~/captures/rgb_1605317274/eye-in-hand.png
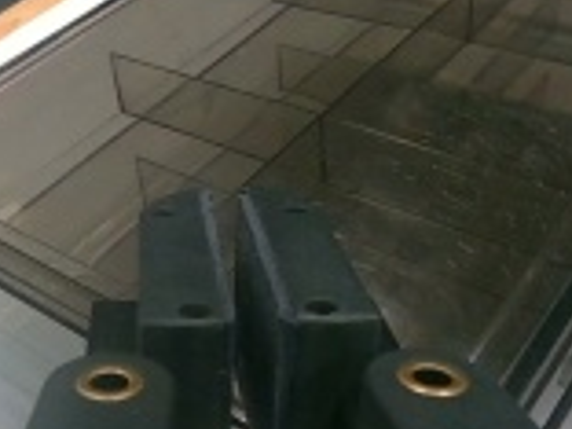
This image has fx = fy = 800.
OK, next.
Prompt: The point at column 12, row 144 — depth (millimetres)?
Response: 184 mm

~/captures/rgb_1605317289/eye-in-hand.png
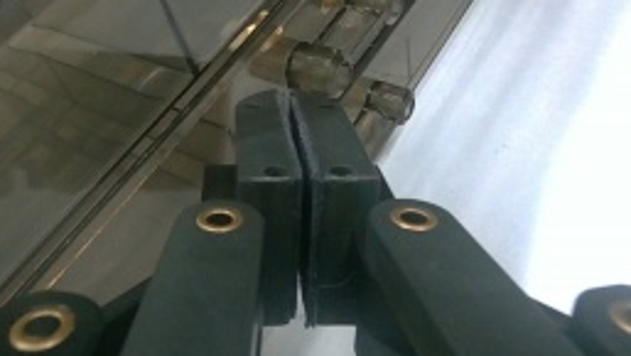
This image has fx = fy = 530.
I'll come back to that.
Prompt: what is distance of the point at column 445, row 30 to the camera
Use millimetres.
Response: 185 mm

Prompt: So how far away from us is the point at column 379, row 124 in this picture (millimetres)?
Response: 149 mm

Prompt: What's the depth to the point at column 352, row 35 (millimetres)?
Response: 112 mm

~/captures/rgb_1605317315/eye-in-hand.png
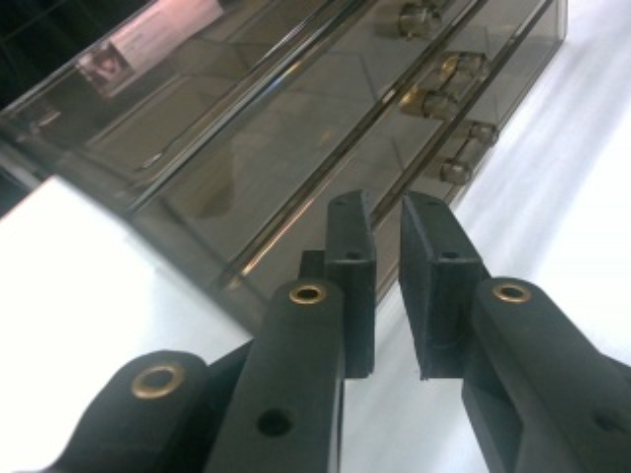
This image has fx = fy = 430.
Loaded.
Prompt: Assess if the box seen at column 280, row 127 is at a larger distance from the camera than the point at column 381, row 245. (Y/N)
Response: N

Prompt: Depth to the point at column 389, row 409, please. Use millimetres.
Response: 151 mm

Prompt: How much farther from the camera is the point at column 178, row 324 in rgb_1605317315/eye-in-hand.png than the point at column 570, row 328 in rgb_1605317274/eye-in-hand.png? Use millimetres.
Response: 118 mm

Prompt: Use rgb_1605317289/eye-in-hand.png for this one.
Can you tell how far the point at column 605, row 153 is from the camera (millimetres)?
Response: 154 mm

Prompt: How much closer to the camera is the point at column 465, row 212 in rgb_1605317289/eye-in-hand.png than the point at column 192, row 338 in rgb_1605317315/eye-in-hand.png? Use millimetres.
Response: 59 mm

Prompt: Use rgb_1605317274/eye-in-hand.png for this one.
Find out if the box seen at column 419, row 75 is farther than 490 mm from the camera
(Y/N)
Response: N

